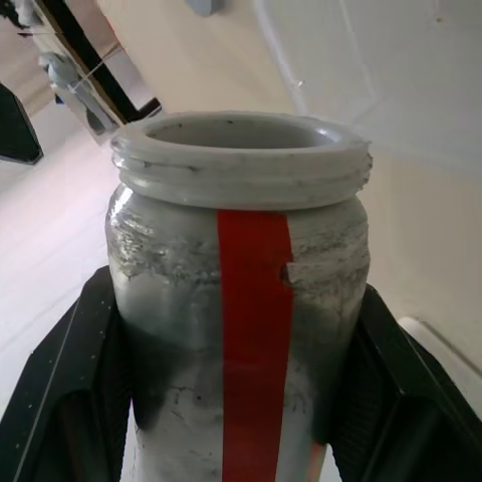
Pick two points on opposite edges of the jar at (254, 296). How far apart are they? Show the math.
True size ≈ 4.1 cm
Edges: (116, 296), (362, 296)
Size in pixels = 362 − 116 = 246 px
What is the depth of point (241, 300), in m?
0.06
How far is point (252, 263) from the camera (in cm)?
5.7
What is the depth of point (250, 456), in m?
0.07
